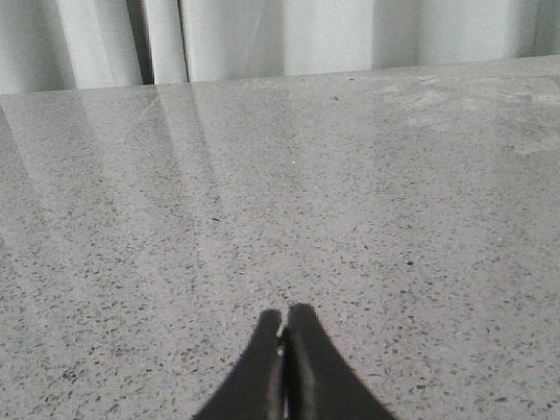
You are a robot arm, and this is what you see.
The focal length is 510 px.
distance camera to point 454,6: 602mm
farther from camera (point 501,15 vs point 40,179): point 501,15
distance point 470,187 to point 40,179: 323mm
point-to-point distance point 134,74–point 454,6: 399mm
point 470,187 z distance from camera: 337mm
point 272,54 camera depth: 643mm
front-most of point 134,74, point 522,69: point 522,69
